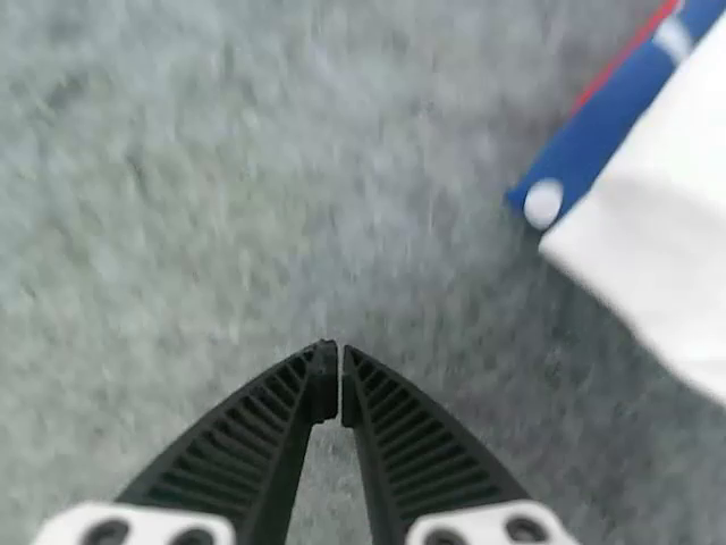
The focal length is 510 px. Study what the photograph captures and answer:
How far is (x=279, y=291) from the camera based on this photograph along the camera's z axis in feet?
0.49

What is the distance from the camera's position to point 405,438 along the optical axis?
97 millimetres

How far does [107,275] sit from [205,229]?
0.03 m

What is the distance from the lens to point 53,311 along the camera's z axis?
15.0cm

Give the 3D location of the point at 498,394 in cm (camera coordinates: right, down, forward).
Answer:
(3.5, 3.4, 14.5)

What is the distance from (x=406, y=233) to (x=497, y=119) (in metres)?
0.05

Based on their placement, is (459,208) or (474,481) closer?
(474,481)

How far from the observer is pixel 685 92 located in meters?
0.10

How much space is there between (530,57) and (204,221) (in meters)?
0.12

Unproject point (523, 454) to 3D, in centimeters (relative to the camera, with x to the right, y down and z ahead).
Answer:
(4.1, 5.0, 14.2)

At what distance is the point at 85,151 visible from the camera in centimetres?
15.9

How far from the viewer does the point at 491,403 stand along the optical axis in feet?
0.47

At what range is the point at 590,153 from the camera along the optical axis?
0.13m

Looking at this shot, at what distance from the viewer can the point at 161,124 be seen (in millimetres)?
161

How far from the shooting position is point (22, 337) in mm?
149

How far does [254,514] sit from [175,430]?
76mm

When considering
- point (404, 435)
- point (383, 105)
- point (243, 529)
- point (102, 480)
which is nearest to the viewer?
point (243, 529)

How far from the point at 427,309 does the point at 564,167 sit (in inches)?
2.10

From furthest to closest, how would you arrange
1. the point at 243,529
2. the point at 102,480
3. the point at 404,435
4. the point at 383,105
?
the point at 383,105
the point at 102,480
the point at 404,435
the point at 243,529

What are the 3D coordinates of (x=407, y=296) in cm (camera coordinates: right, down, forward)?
(1.0, 0.7, 15.0)

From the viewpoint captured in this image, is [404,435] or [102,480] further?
[102,480]

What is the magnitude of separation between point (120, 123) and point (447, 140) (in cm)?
10.3
